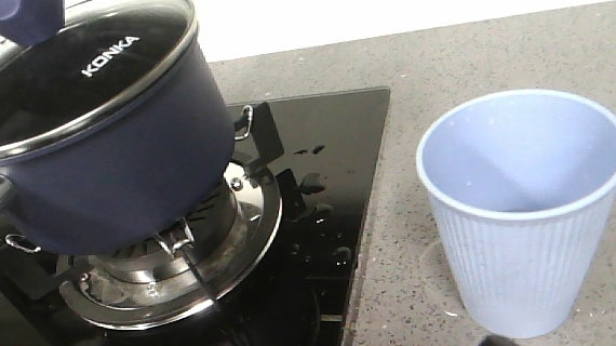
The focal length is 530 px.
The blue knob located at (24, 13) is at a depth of 246 mm.
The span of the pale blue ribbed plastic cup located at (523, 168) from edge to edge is 82 mm.
